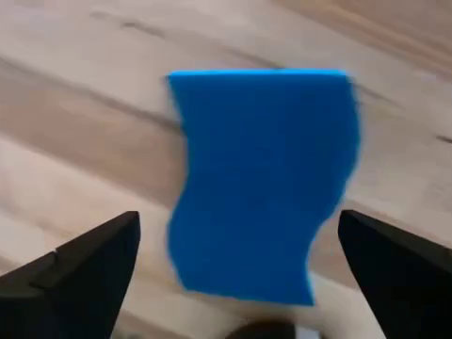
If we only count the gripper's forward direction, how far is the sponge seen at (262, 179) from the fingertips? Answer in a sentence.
Ignoring sideways offset, the sponge seen at (262, 179) is ahead of the fingertips along the approach axis by 27 millimeters.
